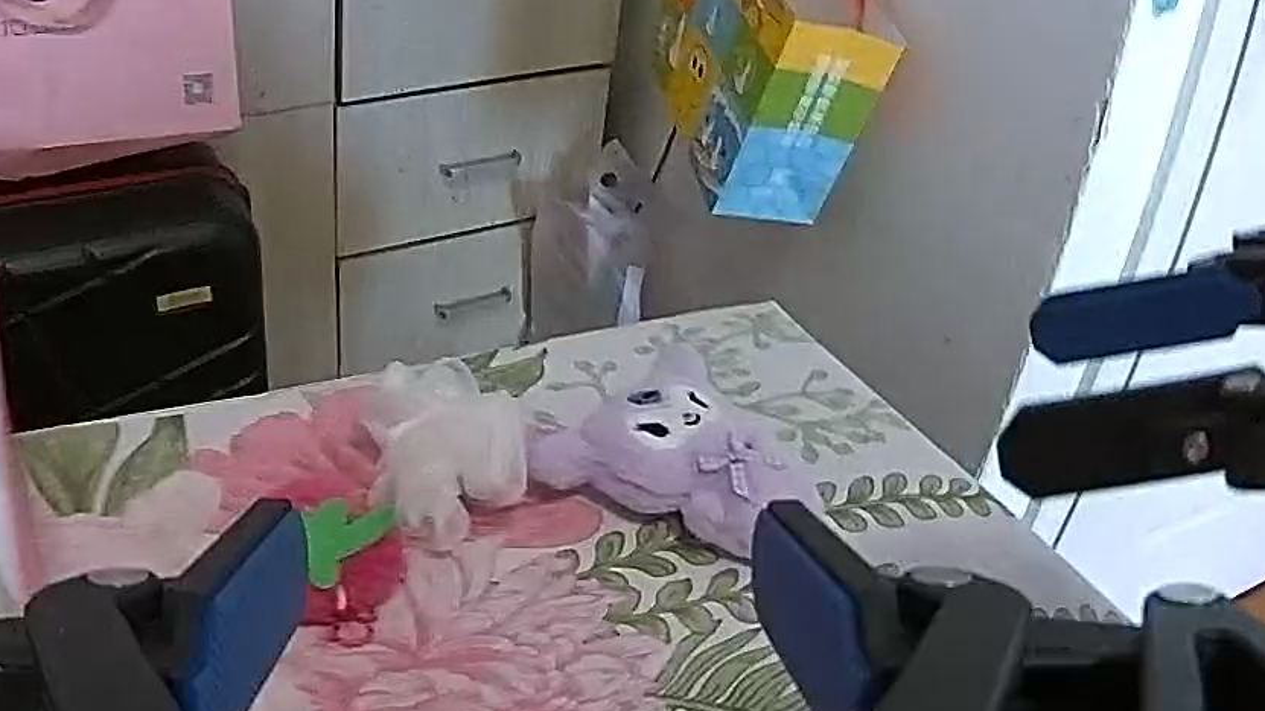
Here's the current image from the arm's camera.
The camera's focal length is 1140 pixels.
* **the white plush at (449, 442) measured width (cm):** 5.5
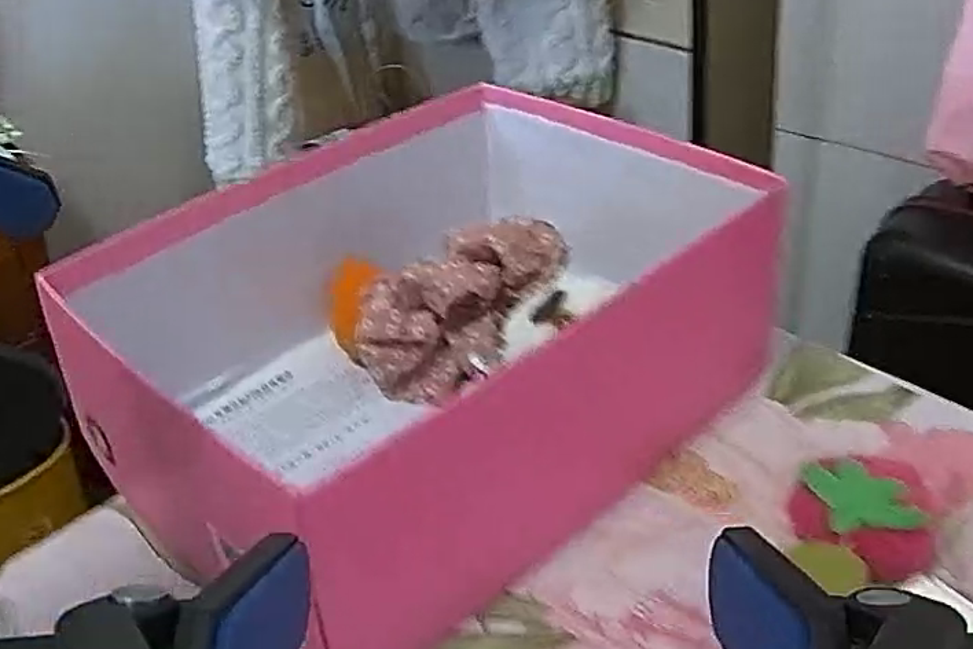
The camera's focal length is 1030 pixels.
* **the box at (172, 312) measured width (cm):** 32.3
